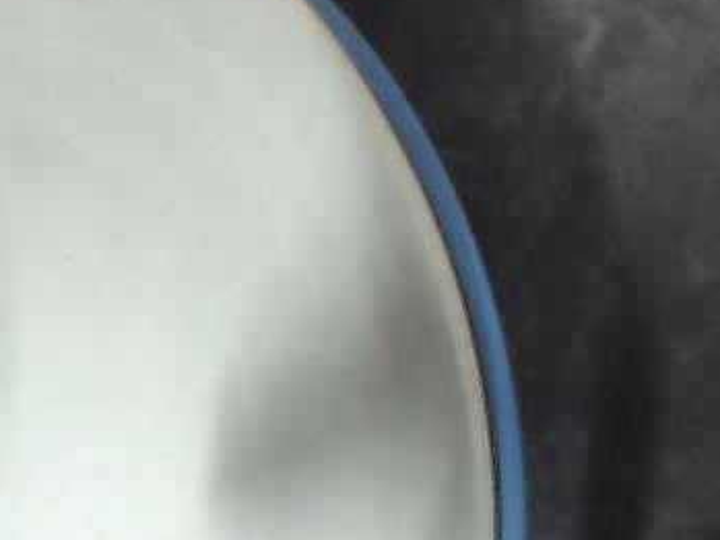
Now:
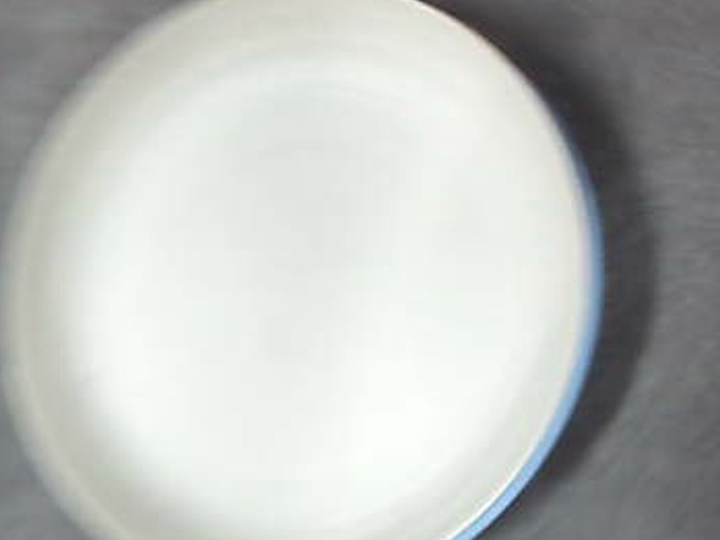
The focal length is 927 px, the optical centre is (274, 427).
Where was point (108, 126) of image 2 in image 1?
out of view
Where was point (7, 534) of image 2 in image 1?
out of view
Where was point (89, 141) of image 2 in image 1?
out of view
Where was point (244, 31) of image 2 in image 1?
out of view
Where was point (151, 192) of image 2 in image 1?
out of view
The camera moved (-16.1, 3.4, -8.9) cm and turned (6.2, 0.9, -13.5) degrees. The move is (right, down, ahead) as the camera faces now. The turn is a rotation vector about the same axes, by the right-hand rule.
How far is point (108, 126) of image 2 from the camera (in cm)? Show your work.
Match in image 1: out of view, so can't triangulate
Depth ≈ 35.2 cm
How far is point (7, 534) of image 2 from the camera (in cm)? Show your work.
Match in image 1: out of view, so can't triangulate
Depth ≈ 38.4 cm
